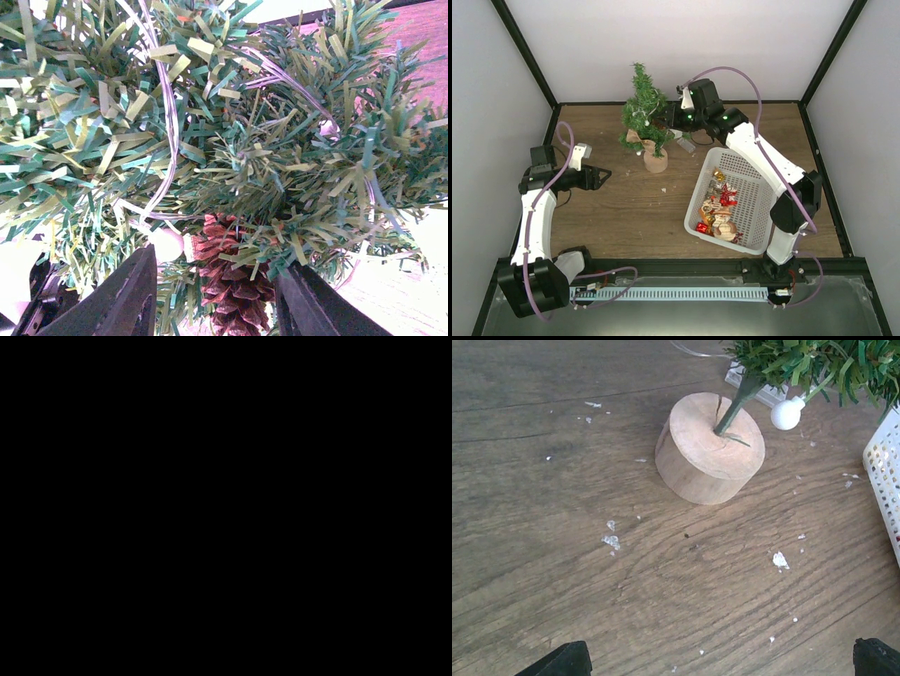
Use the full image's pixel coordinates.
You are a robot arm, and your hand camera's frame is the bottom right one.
How wide does the hand have to open to take the white ball at (787, 413)?
18 mm, roughly.
How far back from the lens is the white ball at (787, 413)?
Looks like 183 mm.
